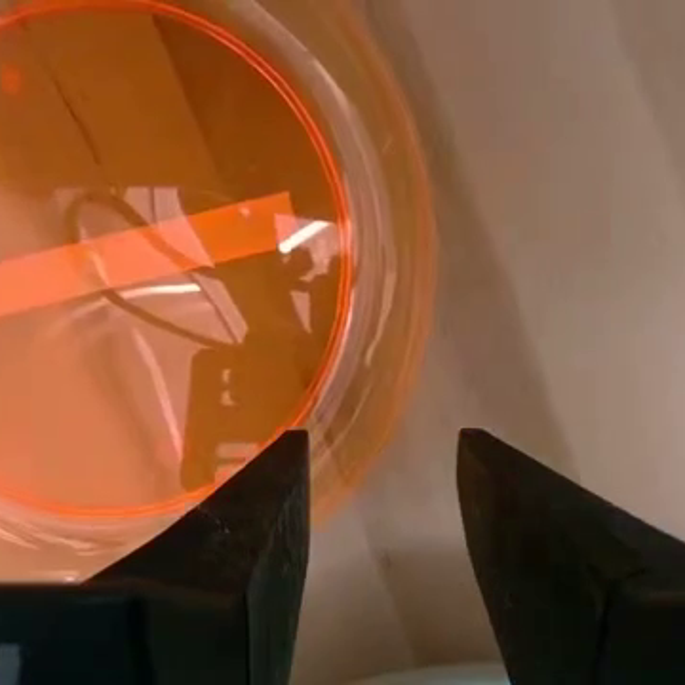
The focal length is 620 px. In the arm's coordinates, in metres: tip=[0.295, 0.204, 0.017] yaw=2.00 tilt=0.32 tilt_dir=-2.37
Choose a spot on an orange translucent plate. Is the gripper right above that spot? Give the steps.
Orange translucent plate: at (90, 286)
Going straight down, the gripper lands at: (394, 420)
Offset right in the image ~ -0.069 m
Offset up in the image ~ 0.030 m
Image right, in the arm's axes = (cos(yaw), sin(yaw)) = (cos(2.00), sin(2.00)) = (-0.416, 0.909)
Image up, in the arm's axes = (-sin(yaw), cos(yaw)) = (-0.909, -0.416)
Move = offset right * image right + offset up * image up = -0.069 * (-0.416, 0.909) + 0.030 * (-0.909, -0.416) = (0.001, -0.075) m
Goal = tip + move = (0.295, 0.204) + (0.001, -0.075) = (0.296, 0.129) m
Distance to move = sqrt(0.001**2 + (-0.075)**2) = 0.075 m
Lined up (within 0.02 m)? 0.075 >= 0.02, so no
